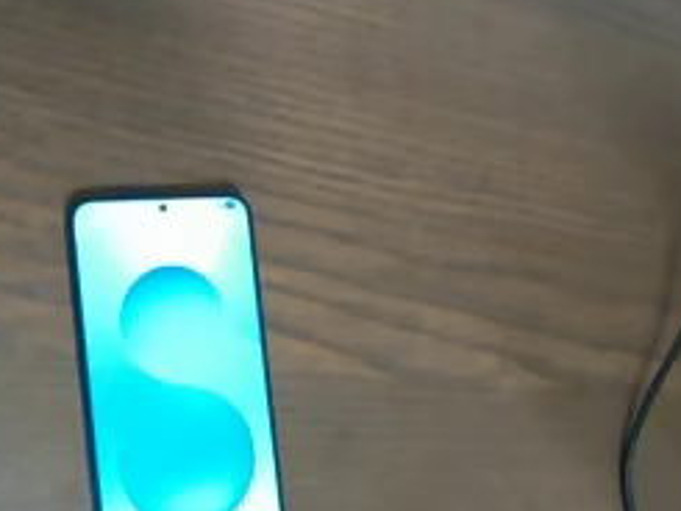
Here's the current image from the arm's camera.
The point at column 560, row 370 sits 44.8 cm from the camera.
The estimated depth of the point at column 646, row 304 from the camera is 48.4 cm.
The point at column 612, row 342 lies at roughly 46.9 cm from the camera.
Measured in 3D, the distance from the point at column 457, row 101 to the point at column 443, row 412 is 14.7 cm.
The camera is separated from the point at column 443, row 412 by 41.0 cm.
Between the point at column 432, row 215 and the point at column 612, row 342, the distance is 12.2 cm.
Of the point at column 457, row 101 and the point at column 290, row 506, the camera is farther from the point at column 457, row 101.
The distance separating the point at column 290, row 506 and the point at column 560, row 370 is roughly 15.8 cm.
